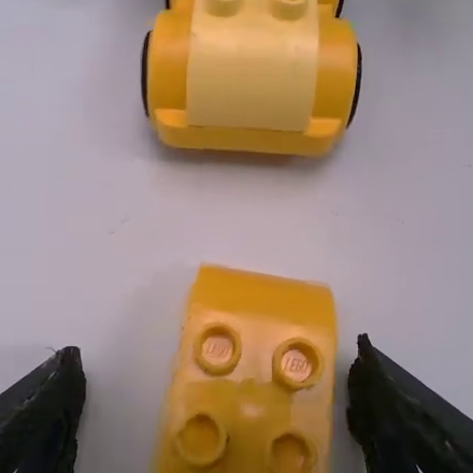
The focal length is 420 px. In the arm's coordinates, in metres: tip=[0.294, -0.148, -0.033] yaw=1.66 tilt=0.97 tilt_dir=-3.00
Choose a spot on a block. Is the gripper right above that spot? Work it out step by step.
Block: at (255, 415)
Spot straight below the gripper: (214, 371)
Error right in the picture ≈ 0.008 m
Error up in the picture ≈ -0.010 m
Picture right, in the arm's axes = (cos(yaw), sin(yaw)) = (cos(1.66), sin(1.66)) = (-0.089, 0.996)
Picture up, in the arm's axes = (-sin(yaw), cos(yaw)) = (-0.996, -0.089)
Move = error right * picture right + error up * picture up = 0.008 * (-0.089, 0.996) + (-0.010) * (-0.996, -0.089) = (0.009, 0.009) m
New position = tip + move = (0.294, -0.148) + (0.009, 0.009) = (0.303, -0.139) m
Distance to move = sqrt(0.009^2 + 0.009^2) = 0.013 m
Lined up (within 0.02 m)? 0.013 < 0.02, so yes
